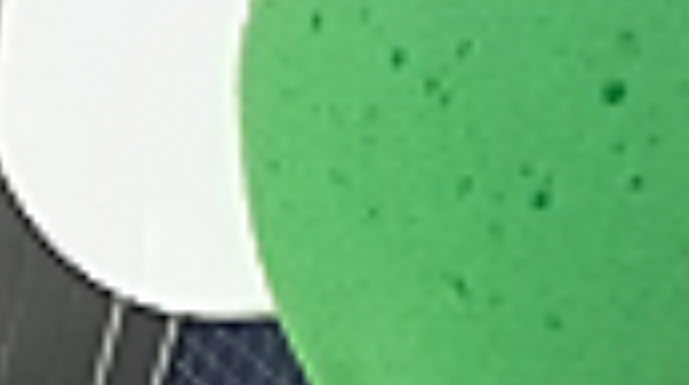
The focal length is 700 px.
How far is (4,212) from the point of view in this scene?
0.973m

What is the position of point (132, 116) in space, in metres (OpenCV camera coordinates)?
(-0.151, -0.054, 0.525)

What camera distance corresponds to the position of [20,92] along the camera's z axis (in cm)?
57.1

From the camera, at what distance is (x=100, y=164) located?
0.531m

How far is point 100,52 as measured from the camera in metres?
0.548

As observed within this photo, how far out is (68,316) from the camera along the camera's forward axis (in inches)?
43.28

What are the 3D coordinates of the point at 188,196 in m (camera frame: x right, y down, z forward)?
(-0.103, 0.003, 0.479)

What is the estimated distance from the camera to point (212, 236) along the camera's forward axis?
0.457 meters

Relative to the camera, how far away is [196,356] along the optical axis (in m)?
1.195

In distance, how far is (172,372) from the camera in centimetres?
124.0

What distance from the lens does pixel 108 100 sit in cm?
54.0

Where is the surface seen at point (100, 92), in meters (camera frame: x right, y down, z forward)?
(-0.180, -0.074, 0.544)
